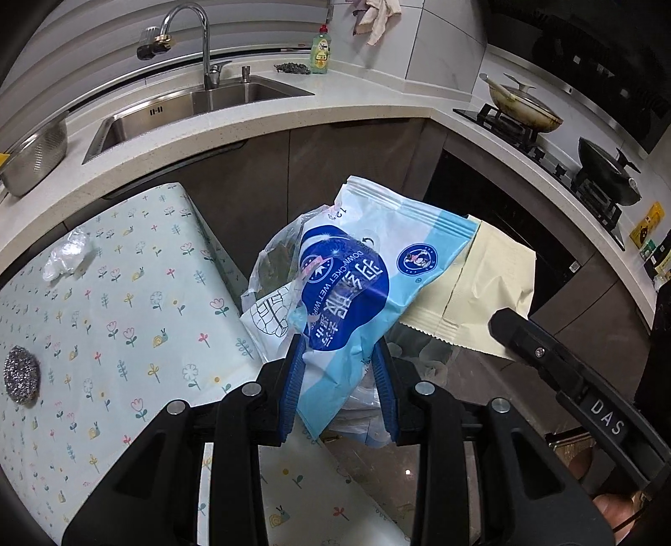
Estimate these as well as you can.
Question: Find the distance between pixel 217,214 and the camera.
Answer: 20.6in

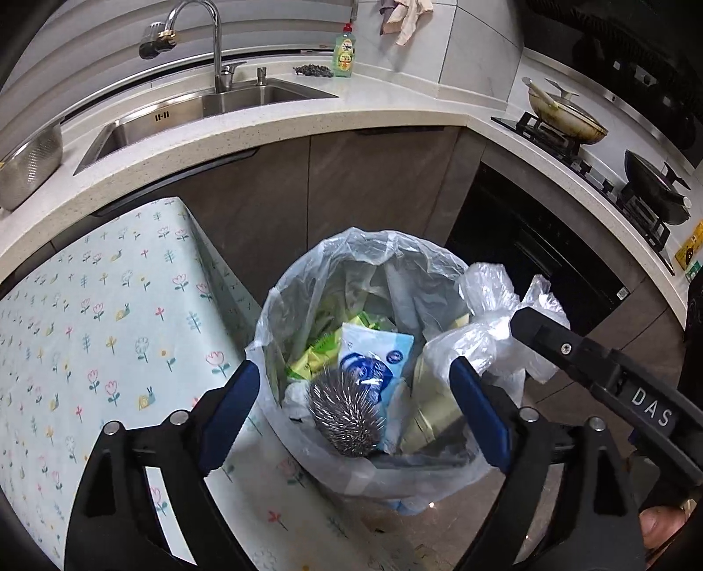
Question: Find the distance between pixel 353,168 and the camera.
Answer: 22.1in

